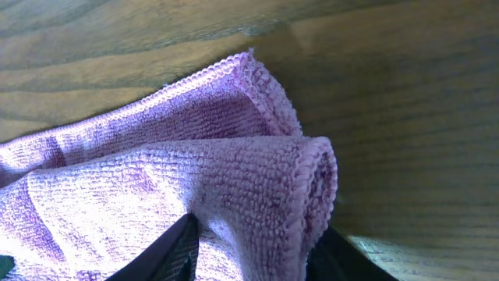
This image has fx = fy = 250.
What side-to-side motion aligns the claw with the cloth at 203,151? Around 0.6 in left.
